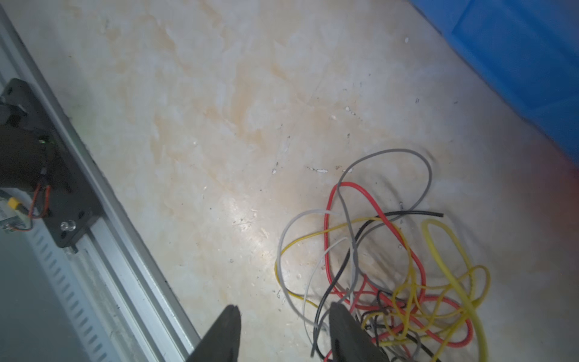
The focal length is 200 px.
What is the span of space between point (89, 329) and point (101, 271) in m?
0.07

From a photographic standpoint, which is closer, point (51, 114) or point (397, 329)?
point (397, 329)

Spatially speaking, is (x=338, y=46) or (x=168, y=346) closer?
(x=338, y=46)

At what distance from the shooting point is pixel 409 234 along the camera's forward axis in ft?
0.53

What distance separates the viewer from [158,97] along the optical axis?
0.21 metres

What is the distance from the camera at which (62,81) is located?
246mm

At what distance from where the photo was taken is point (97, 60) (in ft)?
0.76

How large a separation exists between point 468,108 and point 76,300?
0.44 m

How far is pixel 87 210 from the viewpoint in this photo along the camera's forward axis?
0.729 ft

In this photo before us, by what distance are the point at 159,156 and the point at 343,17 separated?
214mm

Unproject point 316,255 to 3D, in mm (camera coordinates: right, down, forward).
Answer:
(27, 52, 178)

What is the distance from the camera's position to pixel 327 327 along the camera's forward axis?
0.581ft

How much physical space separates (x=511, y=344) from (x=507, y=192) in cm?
10.3

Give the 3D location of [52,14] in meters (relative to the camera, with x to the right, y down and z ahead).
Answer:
(-0.282, -0.202, 0.247)

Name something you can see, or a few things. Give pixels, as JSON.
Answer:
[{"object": "cables", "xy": [407, 282]}]

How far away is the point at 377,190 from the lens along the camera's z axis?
0.543ft

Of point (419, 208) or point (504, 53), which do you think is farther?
point (419, 208)

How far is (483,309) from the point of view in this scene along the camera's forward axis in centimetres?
15.0
